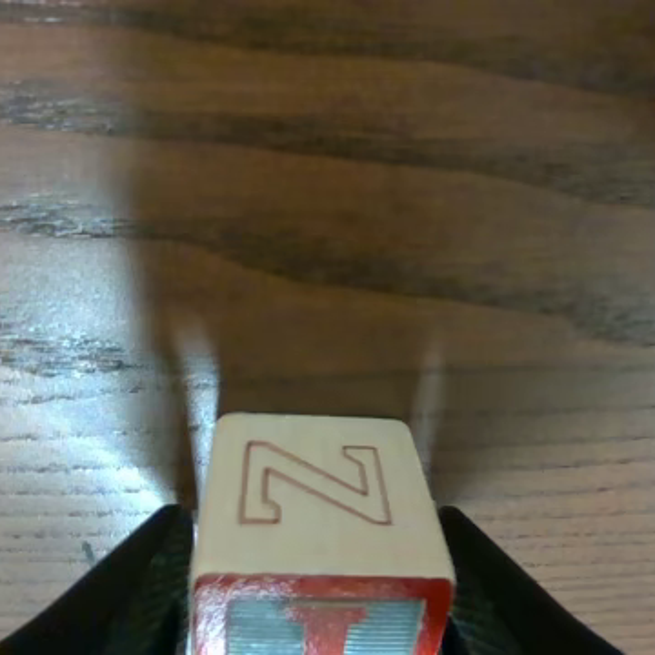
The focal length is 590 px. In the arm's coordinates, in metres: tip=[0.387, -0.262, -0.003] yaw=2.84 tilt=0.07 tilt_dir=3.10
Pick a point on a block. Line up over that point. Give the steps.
Block: at (322, 570)
Where the gripper would land: (297, 512)
Gap right in the image: about 0.001 m
Gap up in the image: about 0.018 m (measured parallel to the ground, though from here the point appears below the landing spot)
Image right, in the arm's axes = (cos(yaw), sin(yaw)) = (cos(2.84), sin(2.84)) = (-0.955, 0.297)
Image up, in the arm's axes = (-sin(yaw), cos(yaw)) = (-0.297, -0.955)
Move = gap right * image right + gap up * image up = 0.001 * (-0.955, 0.297) + 0.018 * (-0.297, -0.955) = (-0.006, -0.017) m
New position = tip + move = (0.387, -0.262) + (-0.006, -0.017) = (0.381, -0.279) m
Distance to move = sqrt((-0.006)^2 + (-0.017)^2) = 0.018 m
Lined up before moving (within 0.02 m)? 0.018 < 0.02, so yes
